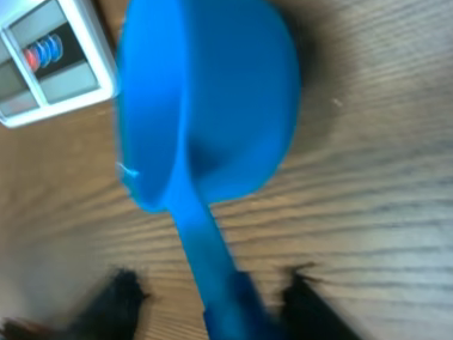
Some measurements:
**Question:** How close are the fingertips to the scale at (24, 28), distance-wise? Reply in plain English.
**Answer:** Right now, the scale at (24, 28) is 8.4 inches from the gripper tips.

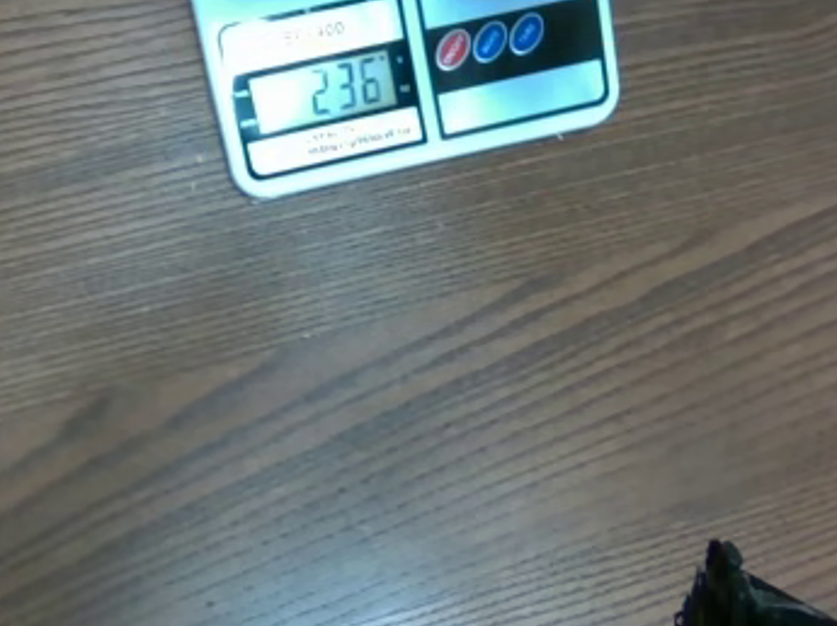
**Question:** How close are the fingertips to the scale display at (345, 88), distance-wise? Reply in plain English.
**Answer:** Right now, the scale display at (345, 88) is 9.1 inches from the gripper tips.

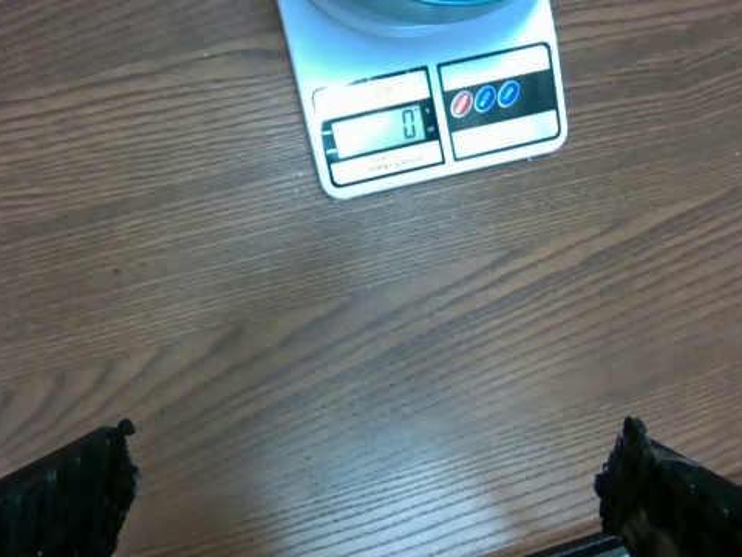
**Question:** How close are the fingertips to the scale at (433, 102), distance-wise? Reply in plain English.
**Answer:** Right now, the scale at (433, 102) is 9.4 inches from the gripper tips.

